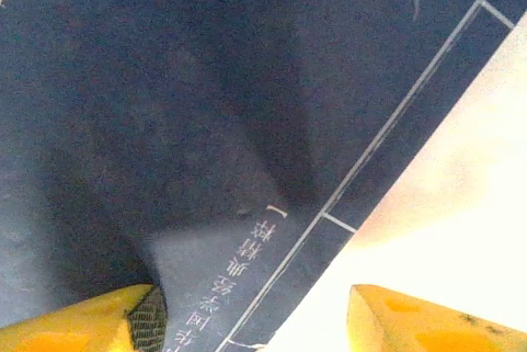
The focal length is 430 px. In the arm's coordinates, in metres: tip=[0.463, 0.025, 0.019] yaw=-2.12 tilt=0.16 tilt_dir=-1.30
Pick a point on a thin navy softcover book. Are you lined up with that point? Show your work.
Thin navy softcover book: at (173, 72)
Going straight down, the gripper lands at: (255, 293)
Offset right in the image ≈ -0.014 m
Offset up in the image ≈ 0.050 m
Image right, in the arm's axes = (cos(yaw), sin(yaw)) = (cos(-2.12), sin(-2.12)) = (-0.522, -0.853)
Image up, in the arm's axes = (-sin(yaw), cos(yaw)) = (0.853, -0.522)
Move = offset right · image right + offset up · image up = -0.014 · (-0.522, -0.853) + 0.050 · (0.853, -0.522) = (0.050, -0.014) m
Target = tip + move = (0.463, 0.025) + (0.050, -0.014) = (0.513, 0.011) m
Distance to move = √(0.050² + (-0.014)²) = 0.052 m
Lined up (within 0.02 m)? 0.052 ≥ 0.02, so no
